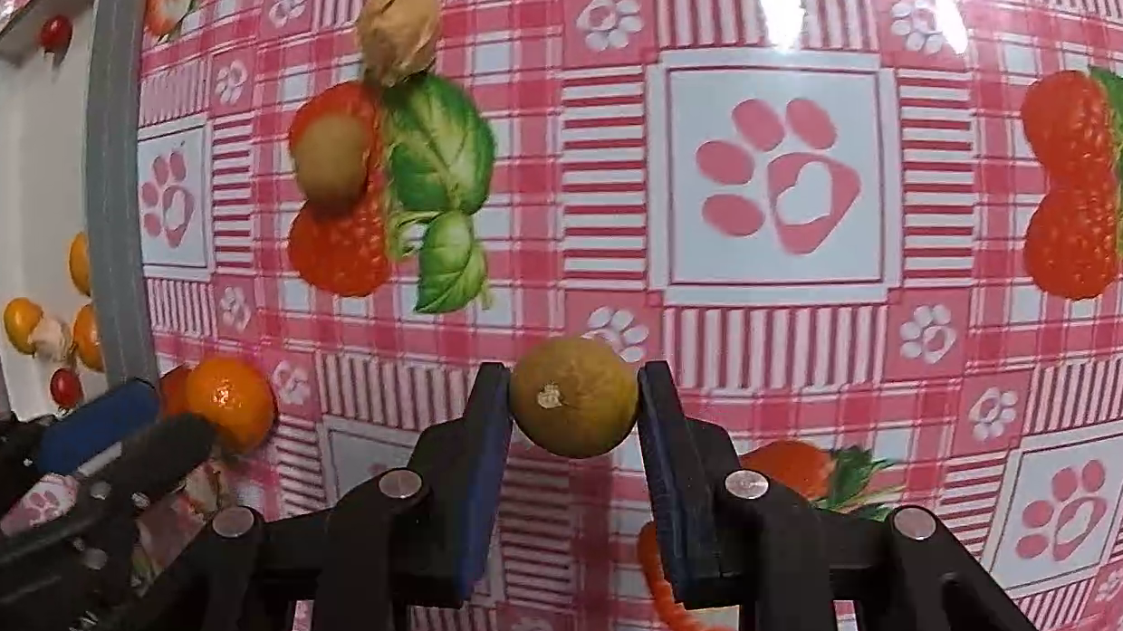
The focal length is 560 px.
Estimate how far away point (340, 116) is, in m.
0.167
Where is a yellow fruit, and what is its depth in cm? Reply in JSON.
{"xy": [571, 394], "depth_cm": 10.5}
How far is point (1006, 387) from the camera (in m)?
0.137
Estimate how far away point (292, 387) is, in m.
0.195
